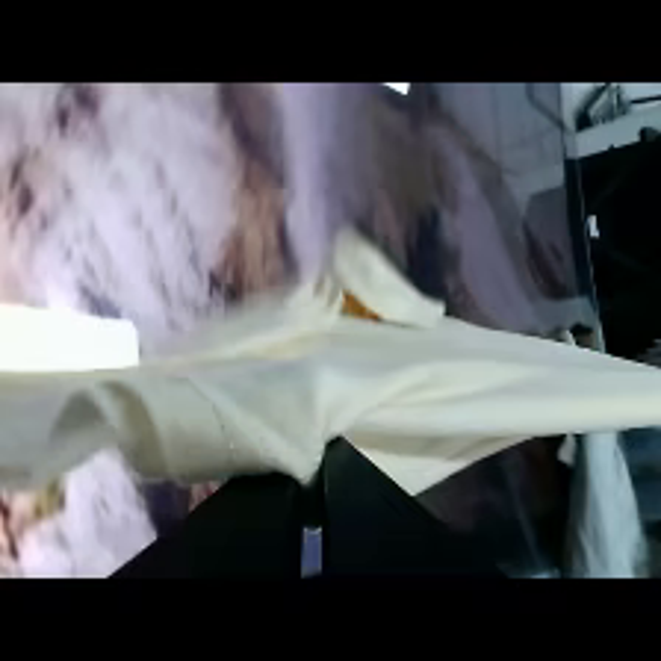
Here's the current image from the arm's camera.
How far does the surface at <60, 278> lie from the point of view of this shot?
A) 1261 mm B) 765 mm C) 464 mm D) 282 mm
C

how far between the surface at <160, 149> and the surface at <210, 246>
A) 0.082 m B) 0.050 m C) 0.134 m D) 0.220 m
A

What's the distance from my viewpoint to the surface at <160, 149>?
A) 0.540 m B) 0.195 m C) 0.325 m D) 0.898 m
A

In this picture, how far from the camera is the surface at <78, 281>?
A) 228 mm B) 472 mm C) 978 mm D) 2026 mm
B

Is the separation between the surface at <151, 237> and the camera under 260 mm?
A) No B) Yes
A

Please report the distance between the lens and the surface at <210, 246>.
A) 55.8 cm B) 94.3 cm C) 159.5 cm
A

